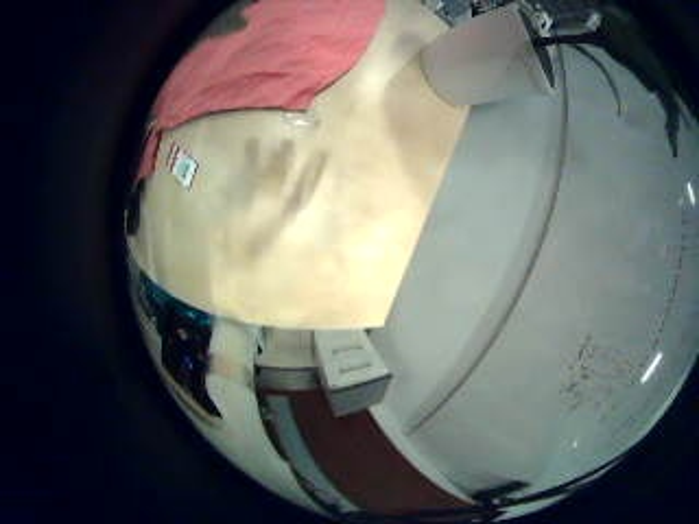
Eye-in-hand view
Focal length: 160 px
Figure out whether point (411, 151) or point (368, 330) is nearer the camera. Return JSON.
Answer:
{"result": "point (411, 151)"}
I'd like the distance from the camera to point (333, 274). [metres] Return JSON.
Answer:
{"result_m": 0.265}
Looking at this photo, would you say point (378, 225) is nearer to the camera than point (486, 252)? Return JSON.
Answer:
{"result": true}
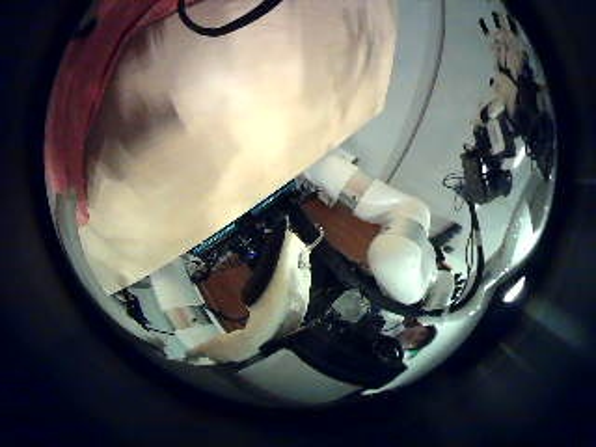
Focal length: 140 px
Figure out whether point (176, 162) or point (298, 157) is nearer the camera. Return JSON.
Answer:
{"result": "point (176, 162)"}
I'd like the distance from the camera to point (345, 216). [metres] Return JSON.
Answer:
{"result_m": 1.414}
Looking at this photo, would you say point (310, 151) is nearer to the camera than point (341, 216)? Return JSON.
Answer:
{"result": true}
